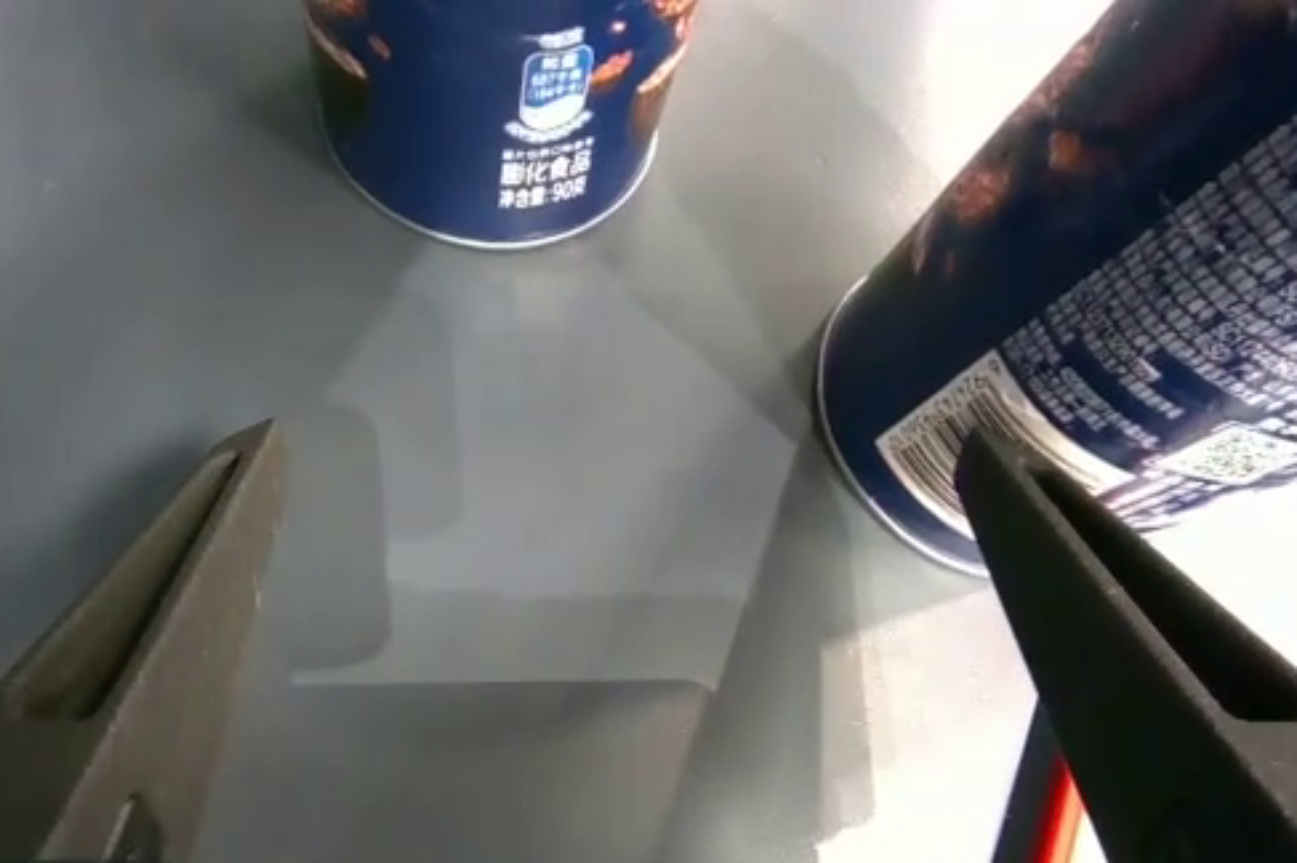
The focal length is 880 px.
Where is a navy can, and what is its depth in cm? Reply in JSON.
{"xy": [491, 94], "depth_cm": 12.8}
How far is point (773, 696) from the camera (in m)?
0.146
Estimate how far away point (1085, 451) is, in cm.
11.7
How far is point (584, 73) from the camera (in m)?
0.127
